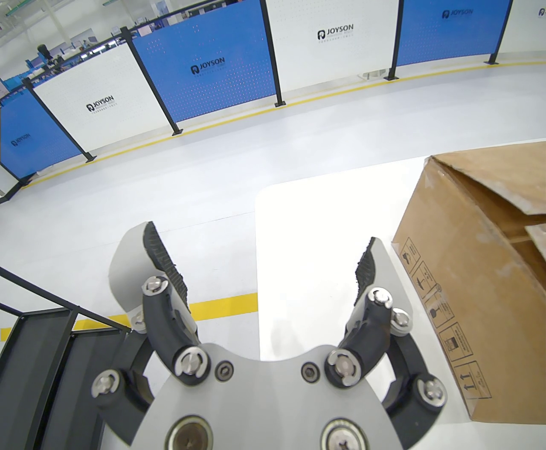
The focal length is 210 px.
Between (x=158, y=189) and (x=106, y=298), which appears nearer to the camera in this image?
(x=106, y=298)

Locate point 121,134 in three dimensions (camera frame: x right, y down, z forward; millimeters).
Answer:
(-1919, -1292, 2653)

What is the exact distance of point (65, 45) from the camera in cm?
322.5

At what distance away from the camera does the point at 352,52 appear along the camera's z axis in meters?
2.237

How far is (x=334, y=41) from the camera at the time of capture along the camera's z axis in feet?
7.041

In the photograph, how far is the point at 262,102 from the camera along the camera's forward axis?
103.77 inches

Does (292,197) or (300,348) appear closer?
(300,348)

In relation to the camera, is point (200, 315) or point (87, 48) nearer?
point (200, 315)

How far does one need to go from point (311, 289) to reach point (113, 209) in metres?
2.126

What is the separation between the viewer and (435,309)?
23.1 cm

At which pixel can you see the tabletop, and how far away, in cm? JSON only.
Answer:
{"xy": [333, 212], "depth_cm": 40.5}

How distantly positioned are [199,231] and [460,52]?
3753 mm

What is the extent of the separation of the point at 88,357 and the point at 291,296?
1.214m

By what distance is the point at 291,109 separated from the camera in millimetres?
2462

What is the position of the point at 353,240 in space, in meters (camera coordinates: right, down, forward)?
(0.155, 0.017, 0.355)

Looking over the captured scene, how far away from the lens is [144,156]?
2448 millimetres

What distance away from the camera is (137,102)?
2.404 meters

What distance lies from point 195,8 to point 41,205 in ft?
9.063
